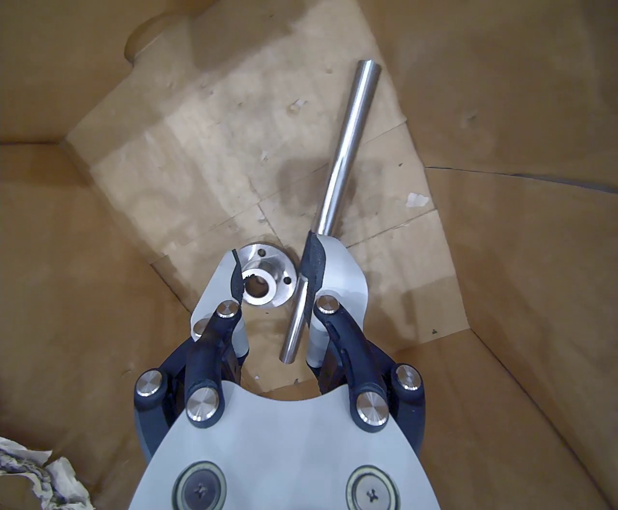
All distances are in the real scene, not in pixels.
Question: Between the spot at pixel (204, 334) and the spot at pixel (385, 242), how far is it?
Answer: Approximately 5.4 inches

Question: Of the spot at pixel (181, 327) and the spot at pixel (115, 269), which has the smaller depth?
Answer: The spot at pixel (115, 269)

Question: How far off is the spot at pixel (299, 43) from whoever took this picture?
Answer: Approximately 5.0 inches

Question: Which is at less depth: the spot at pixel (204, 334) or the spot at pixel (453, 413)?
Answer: The spot at pixel (204, 334)

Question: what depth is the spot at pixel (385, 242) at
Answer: Approximately 6.7 inches

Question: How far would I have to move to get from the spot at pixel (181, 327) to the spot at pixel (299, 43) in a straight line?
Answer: Approximately 8.7 inches

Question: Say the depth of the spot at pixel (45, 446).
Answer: Approximately 3.8 inches

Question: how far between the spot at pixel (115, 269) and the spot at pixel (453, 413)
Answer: Approximately 10.1 inches

